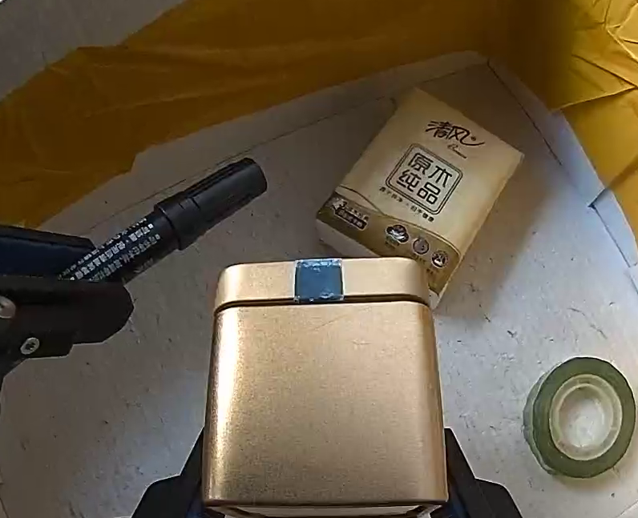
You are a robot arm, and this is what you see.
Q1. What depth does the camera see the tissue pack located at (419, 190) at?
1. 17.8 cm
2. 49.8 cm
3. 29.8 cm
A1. 1.

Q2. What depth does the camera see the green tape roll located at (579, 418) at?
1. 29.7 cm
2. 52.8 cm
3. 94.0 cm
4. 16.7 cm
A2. 4.

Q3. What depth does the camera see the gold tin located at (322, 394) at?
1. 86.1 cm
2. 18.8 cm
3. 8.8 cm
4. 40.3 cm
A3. 3.

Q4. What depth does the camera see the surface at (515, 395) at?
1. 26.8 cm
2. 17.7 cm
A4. 2.

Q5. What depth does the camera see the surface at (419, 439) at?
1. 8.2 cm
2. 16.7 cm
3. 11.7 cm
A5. 1.

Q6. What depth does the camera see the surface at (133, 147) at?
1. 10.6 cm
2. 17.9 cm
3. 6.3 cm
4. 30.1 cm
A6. 2.

